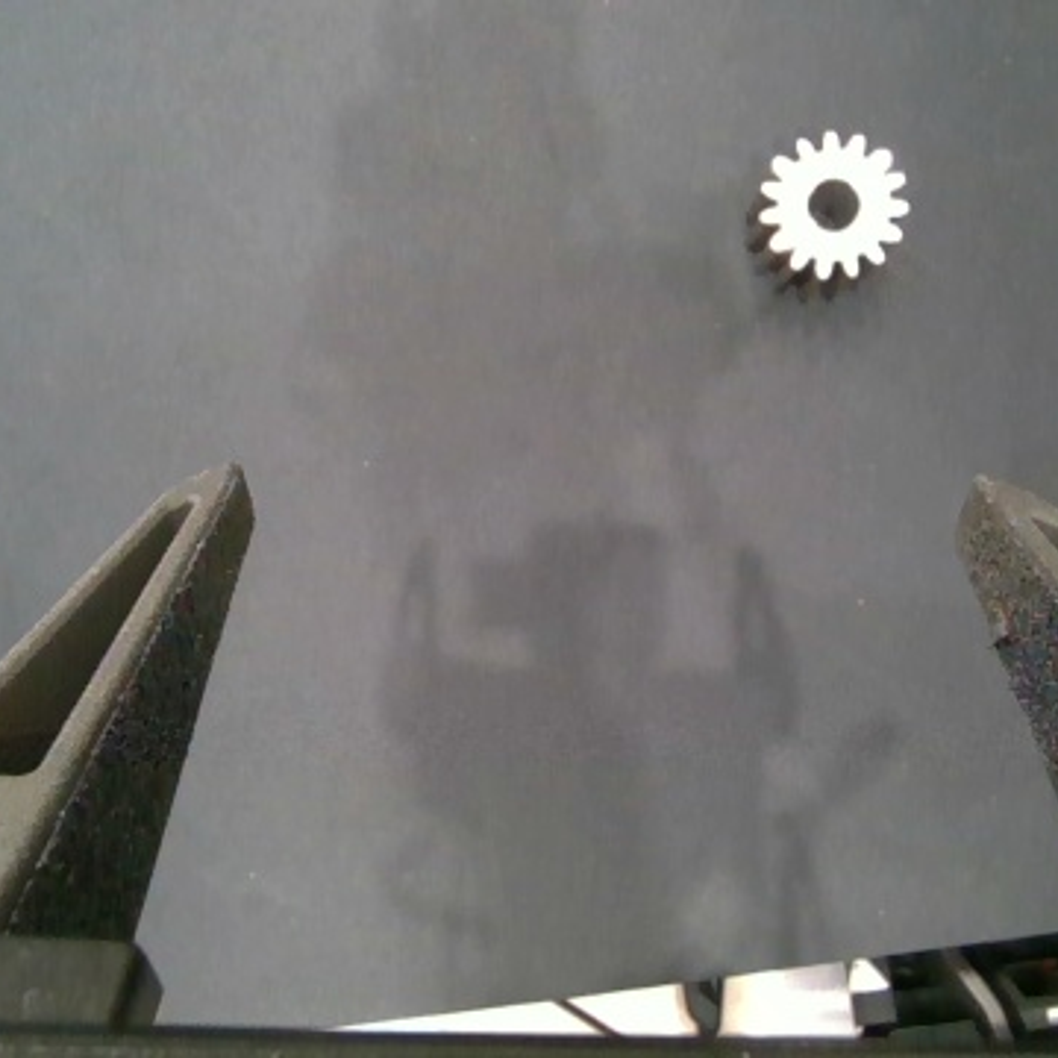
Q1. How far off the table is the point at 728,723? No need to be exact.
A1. 0.00 m.

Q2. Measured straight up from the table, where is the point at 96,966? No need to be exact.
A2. 0.25 m.

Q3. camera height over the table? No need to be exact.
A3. 0.31 m.

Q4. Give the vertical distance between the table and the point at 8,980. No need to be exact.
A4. 0.25 m.

